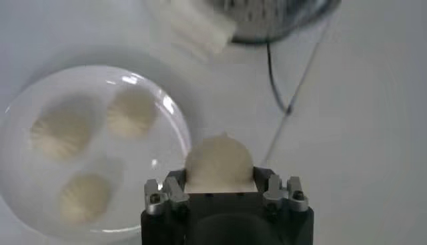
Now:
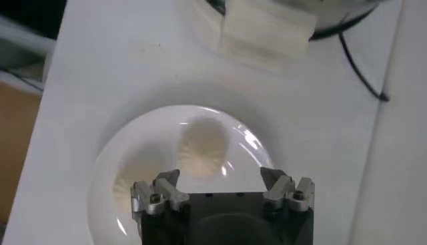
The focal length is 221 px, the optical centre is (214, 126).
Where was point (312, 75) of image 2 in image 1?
[240, 75]
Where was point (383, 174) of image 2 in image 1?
[275, 166]
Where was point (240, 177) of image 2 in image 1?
[160, 144]
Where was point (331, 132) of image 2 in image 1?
[244, 125]
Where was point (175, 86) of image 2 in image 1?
[118, 49]
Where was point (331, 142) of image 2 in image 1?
[243, 132]
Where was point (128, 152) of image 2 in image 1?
[55, 98]
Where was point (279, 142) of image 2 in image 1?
[200, 122]
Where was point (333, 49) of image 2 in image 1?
[261, 59]
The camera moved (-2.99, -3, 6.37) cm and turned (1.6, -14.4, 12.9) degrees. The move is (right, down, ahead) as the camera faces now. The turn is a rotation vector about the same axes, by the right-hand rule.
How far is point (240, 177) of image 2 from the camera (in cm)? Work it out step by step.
Same point in image 1: (160, 144)
Lens distortion: small
With the camera's turn undone = (160, 144) rotated by (-1.6, 14.4, -12.9) degrees = (222, 155)
Parallax in y = 155 − 177 = -22 px
Pixels from centre = 155 − 126 = 29 px
Depth = (focal length × move down − pixels from centre × move ahead) ÷ parallax = (221 × (-3) − 29 × 6.37) ÷ (-22) = (-663 − 184.73) ÷ (-22) = -847.73 ÷ (-22) = 38.5 cm
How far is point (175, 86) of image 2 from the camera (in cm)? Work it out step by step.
Same point in image 1: (118, 49)
Lens distortion: small
With the camera's turn undone = (118, 49) rotated by (-1.6, 14.4, -12.9) degrees = (166, 77)
Parallax in x = 166 − 175 = -9 px, too small to triangulate
Estimated depth ≈ 38.3 cm
